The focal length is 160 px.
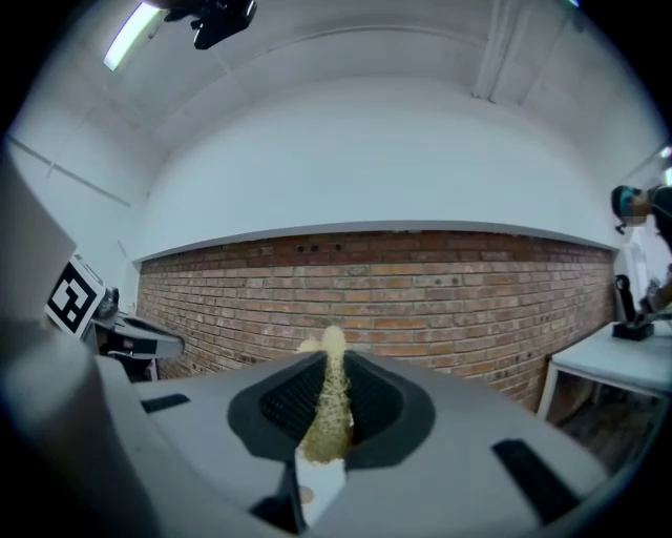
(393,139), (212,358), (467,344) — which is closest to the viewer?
(467,344)

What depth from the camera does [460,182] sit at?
560mm

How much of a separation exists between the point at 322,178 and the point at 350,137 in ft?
1.051

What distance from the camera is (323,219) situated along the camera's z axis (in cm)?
62.7

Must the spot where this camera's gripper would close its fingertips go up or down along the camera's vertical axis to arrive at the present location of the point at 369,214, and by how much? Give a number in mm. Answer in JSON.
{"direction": "up", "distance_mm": 273}

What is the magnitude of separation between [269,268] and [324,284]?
0.312 m

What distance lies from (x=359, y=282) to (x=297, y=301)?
0.300 m

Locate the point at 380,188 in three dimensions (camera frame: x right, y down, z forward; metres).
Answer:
(0.180, -0.346, 0.613)

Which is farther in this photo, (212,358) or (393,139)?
(212,358)

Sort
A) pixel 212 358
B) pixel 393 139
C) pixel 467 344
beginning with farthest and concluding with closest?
pixel 212 358 → pixel 393 139 → pixel 467 344

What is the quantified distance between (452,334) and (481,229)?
1.623ft

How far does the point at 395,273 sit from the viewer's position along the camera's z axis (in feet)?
2.199

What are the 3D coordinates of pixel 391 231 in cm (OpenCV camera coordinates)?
(24.9, -18.1, 70.8)

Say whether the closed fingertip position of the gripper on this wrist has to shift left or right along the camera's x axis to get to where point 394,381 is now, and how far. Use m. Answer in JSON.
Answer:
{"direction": "right", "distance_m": 0.033}

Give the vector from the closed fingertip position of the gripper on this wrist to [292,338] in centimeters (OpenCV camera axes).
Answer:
(-20.5, 26.5, 58.2)

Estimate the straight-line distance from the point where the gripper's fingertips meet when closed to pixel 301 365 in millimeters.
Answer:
25

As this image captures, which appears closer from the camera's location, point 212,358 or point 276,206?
point 276,206

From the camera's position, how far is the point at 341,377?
102 mm

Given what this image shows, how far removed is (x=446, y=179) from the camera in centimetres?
57.3

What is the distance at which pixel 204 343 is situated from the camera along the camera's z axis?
769 mm

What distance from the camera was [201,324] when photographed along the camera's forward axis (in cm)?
79.9

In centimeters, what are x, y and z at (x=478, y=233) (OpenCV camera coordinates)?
(70.1, -18.4, 62.9)

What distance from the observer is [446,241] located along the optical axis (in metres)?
0.654

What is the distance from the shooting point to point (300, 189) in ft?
2.224

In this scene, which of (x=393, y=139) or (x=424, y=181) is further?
(x=393, y=139)

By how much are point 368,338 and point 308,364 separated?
2.001 ft

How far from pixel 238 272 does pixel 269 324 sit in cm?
34.8
